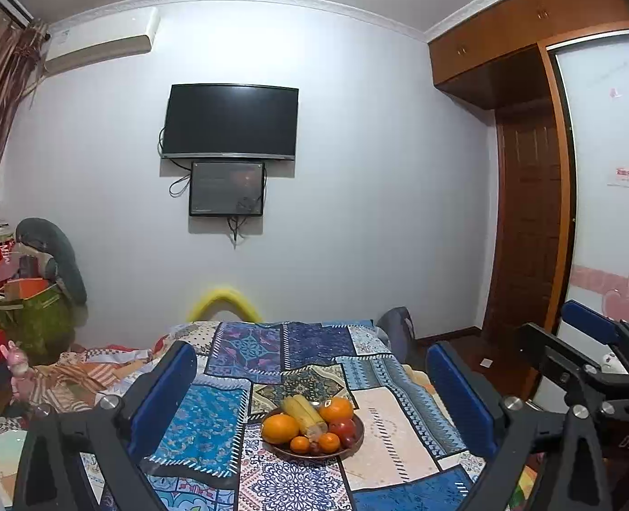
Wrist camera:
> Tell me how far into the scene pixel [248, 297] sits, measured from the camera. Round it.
About 1.54 m
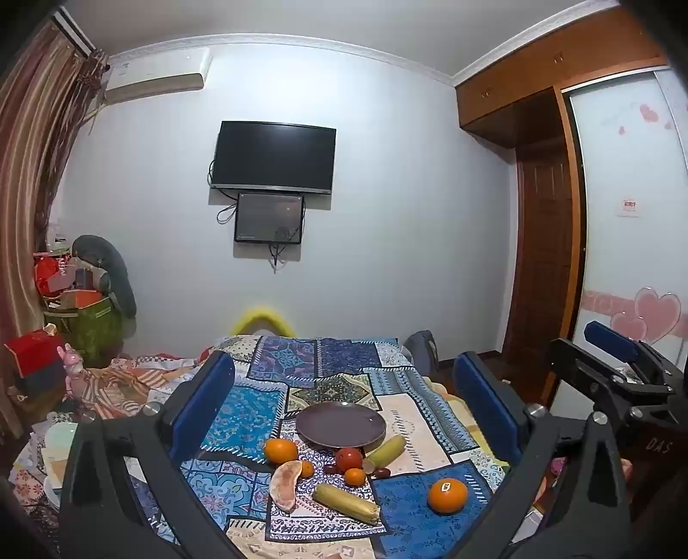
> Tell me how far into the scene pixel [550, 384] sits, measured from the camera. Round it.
About 1.02 m
